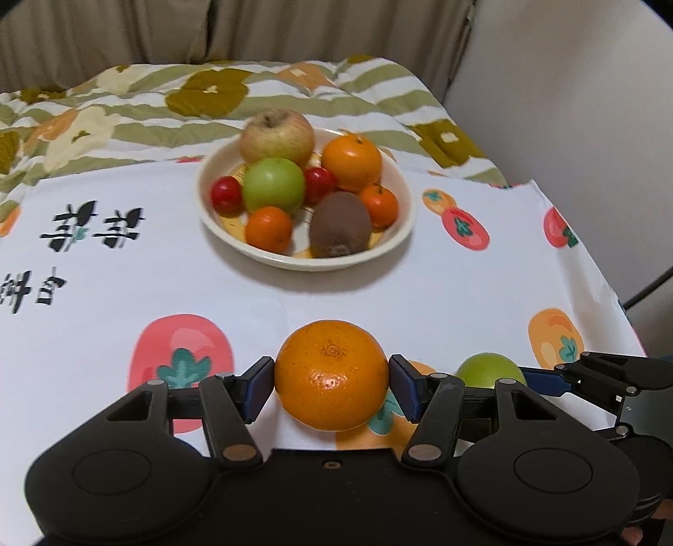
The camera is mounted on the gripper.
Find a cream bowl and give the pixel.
<307, 263>
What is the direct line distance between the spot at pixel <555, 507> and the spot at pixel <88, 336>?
26.8 centimetres.
